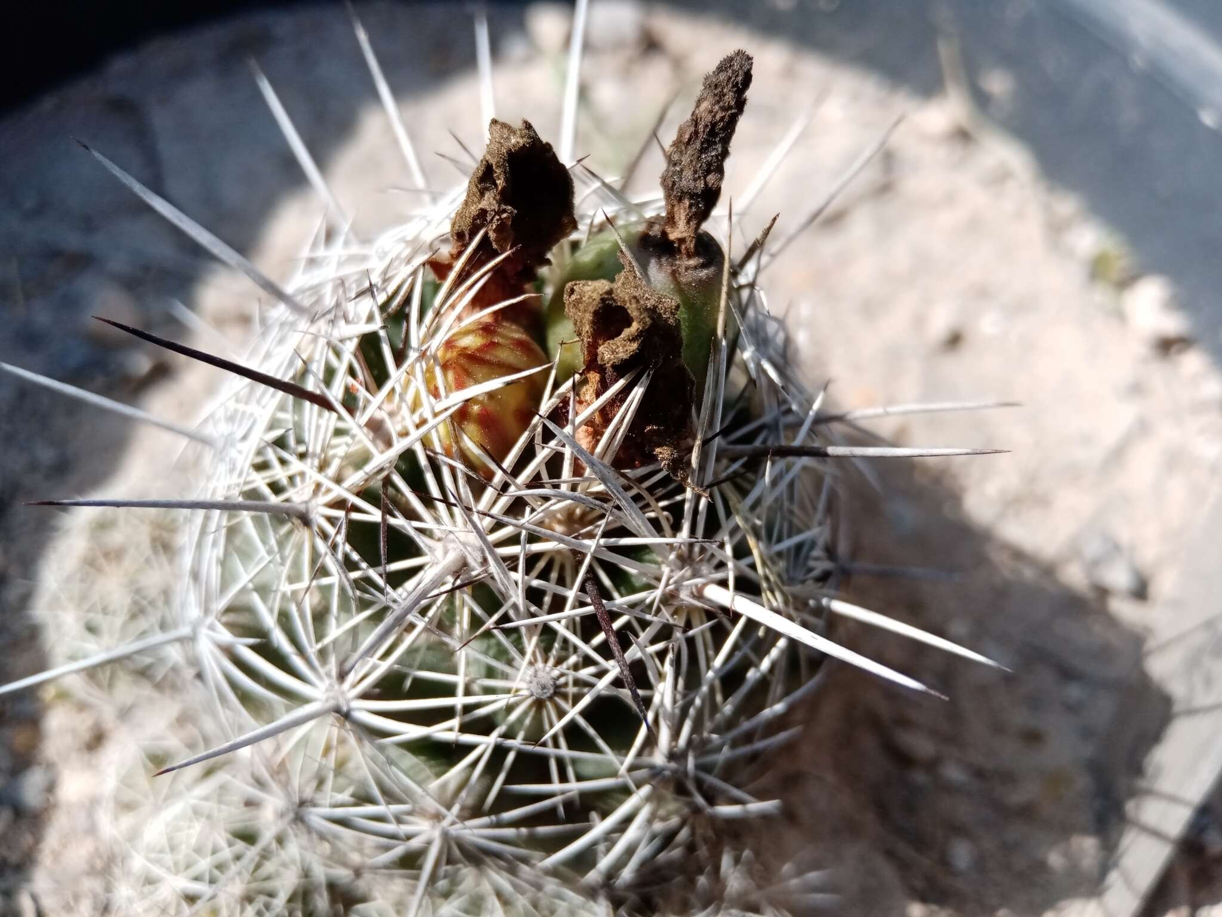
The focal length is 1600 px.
Q: Depth to the red-streaked flower bud, please. Measure in centimetres.
A: 12.6
Q: Compare the surface at (275, 616) with the dried flower remnant located at (628, 347): which one is closer to the camera?
A: dried flower remnant located at (628, 347)
Q: Guess how far the surface at (509, 574) is from the lens. Measure in centimetres.
A: 12.1
Q: Under 6 cm from the camera, the surface at (734, 471)? (Y/N)
A: N.
Q: So is the surface at (321, 744) further from the camera than 35 cm, would you say? (Y/N)
A: N.
